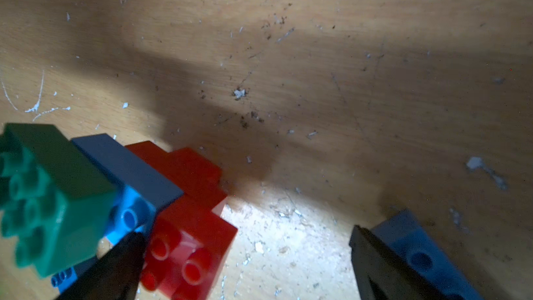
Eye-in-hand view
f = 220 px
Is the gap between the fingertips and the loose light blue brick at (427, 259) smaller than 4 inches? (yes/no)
yes
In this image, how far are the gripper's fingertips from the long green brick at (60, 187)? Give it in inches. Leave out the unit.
2.9
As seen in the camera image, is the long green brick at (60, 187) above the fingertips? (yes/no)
yes
